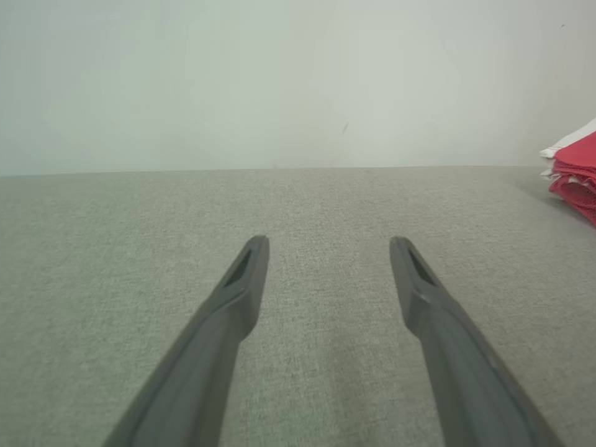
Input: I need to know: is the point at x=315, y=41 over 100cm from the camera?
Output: no
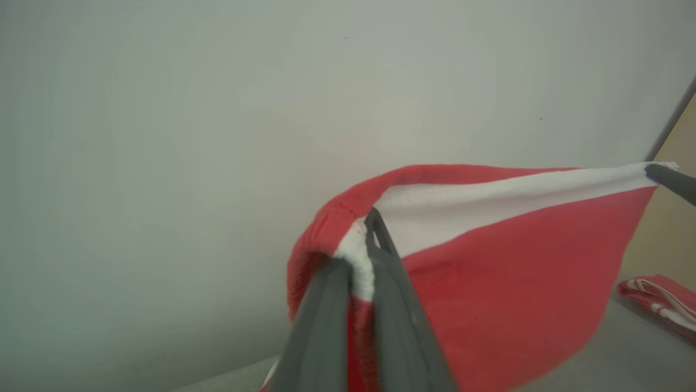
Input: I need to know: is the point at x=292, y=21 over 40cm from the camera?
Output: no
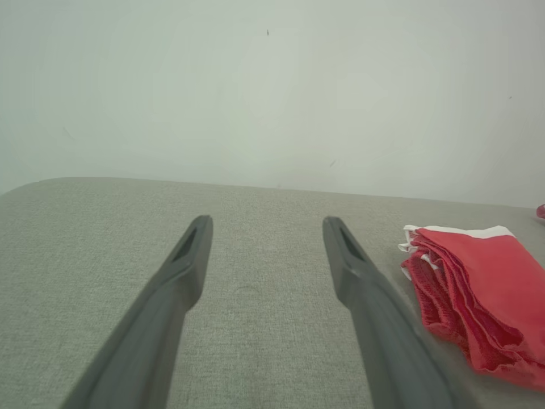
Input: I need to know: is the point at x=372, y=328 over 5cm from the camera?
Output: yes
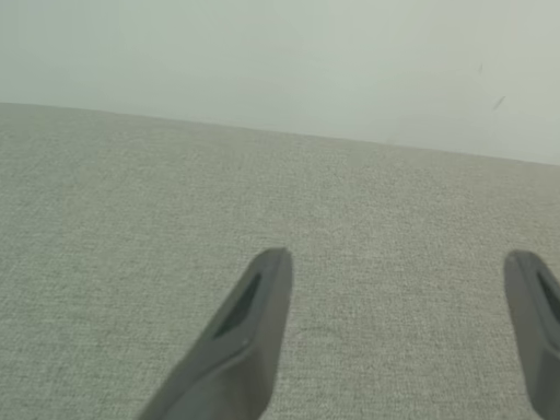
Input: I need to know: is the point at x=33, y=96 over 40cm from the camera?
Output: yes
